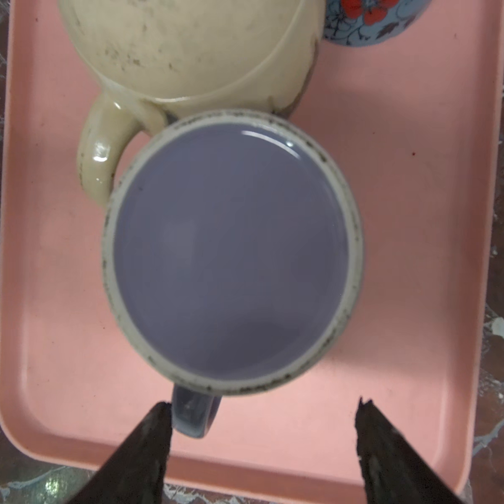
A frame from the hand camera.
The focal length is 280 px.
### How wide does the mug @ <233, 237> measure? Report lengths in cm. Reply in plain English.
The breadth of the mug @ <233, 237> is about 7.2 cm.

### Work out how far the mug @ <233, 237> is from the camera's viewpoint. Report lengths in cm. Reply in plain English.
The distance between the lens and the mug @ <233, 237> is 8.0 cm.

